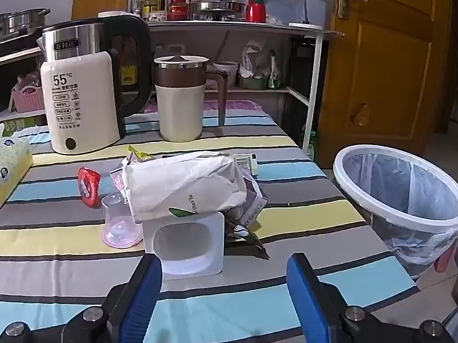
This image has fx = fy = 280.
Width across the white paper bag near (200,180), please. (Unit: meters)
about 0.043 m
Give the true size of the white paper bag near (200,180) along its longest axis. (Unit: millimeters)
about 86 mm
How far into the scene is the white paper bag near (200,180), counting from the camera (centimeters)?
about 19.8 cm
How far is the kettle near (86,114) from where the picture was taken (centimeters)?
about 39.7 cm
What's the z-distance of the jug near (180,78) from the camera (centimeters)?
about 40.2 cm
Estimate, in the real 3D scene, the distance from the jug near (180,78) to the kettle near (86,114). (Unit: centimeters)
about 16.0 cm
